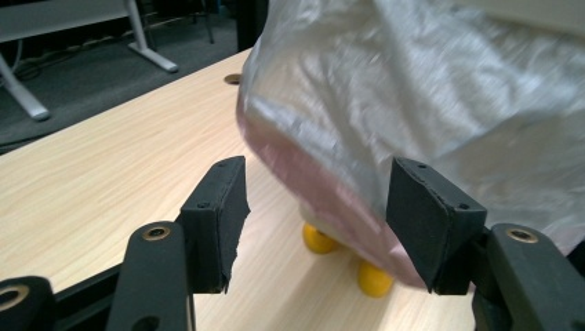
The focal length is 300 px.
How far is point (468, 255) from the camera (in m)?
0.07
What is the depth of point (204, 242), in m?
0.07
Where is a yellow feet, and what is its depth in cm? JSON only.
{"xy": [374, 280], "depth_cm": 30.4}
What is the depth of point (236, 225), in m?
0.09
